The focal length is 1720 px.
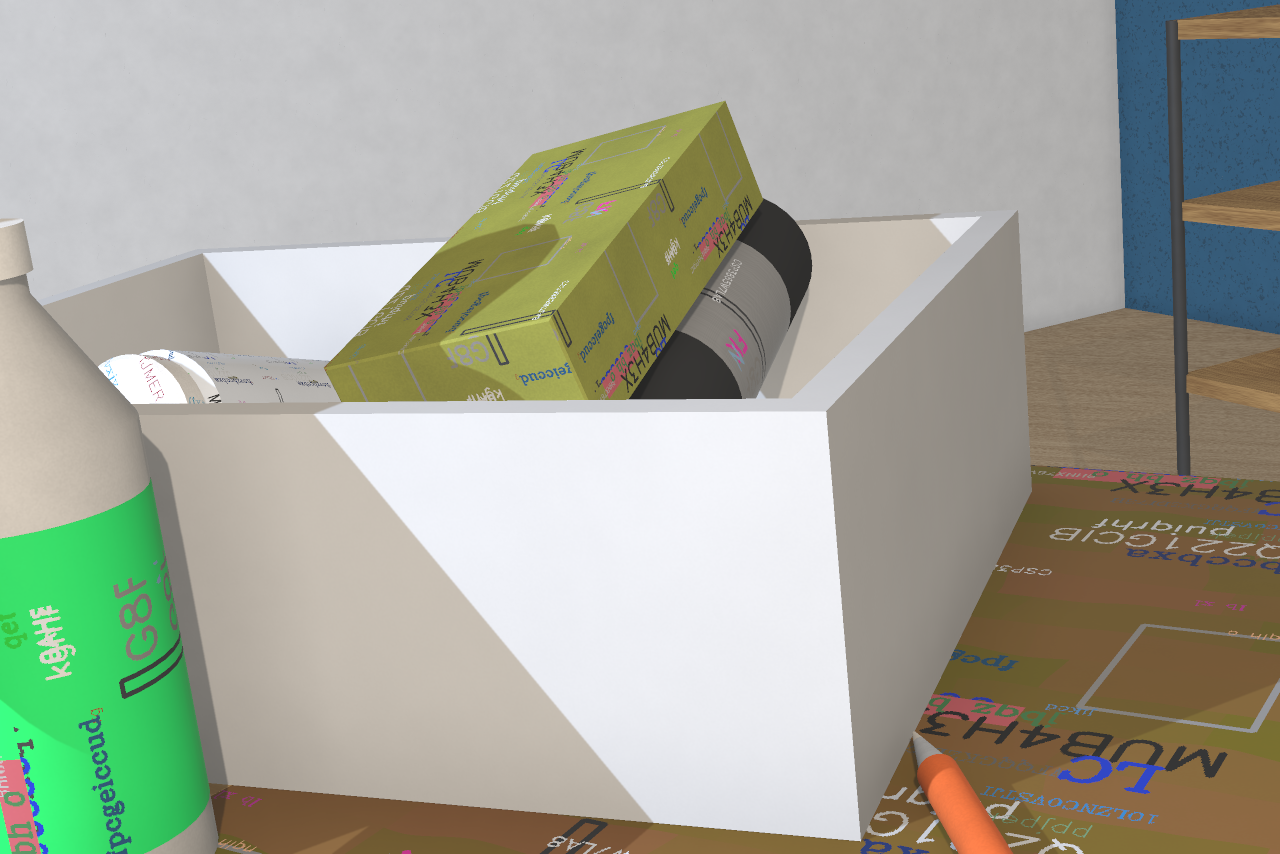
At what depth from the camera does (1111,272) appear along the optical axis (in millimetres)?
3949

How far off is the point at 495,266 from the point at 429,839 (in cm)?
19.3

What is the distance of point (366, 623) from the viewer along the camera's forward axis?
50.1cm

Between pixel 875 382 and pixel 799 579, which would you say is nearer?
pixel 799 579

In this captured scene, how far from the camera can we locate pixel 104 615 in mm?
451

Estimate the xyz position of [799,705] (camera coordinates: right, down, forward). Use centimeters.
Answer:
(4.2, 7.4, 45.8)

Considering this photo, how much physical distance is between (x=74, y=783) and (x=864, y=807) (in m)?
0.210

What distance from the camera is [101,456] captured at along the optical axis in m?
0.447

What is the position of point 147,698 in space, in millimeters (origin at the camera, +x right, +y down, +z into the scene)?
(-133, 73, 464)

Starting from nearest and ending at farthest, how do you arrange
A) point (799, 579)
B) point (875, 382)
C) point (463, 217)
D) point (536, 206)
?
point (799, 579) → point (875, 382) → point (536, 206) → point (463, 217)

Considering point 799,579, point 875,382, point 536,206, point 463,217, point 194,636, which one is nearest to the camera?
point 799,579

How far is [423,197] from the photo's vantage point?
10.304 feet

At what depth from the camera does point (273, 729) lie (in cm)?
52.5

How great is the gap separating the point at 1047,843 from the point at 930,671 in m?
0.099

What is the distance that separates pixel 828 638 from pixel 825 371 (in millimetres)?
74

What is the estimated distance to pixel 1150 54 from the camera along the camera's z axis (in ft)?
12.301

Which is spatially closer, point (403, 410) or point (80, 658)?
point (80, 658)

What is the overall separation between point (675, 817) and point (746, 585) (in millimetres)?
75

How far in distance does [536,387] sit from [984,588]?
0.657 feet

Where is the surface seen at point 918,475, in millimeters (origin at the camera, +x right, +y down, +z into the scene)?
(85, 15, 529)

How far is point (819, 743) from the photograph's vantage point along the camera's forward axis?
45.9 centimetres

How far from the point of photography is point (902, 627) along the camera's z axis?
0.509 metres

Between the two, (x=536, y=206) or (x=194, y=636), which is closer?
(x=194, y=636)
